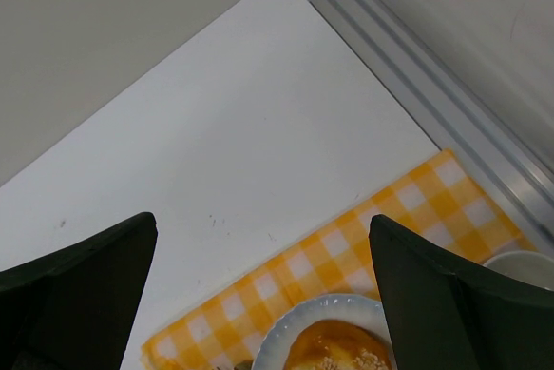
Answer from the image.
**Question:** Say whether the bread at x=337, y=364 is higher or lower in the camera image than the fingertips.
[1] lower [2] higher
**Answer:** [1]

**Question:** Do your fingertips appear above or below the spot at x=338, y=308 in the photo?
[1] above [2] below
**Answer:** [1]

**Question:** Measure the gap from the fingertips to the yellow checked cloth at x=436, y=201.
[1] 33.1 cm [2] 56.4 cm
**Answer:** [1]

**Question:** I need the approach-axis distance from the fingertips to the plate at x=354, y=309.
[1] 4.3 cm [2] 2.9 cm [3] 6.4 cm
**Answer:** [3]

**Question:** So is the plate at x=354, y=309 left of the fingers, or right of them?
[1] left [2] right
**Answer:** [2]

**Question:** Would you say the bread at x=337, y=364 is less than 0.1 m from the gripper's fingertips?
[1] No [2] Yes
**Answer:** [1]

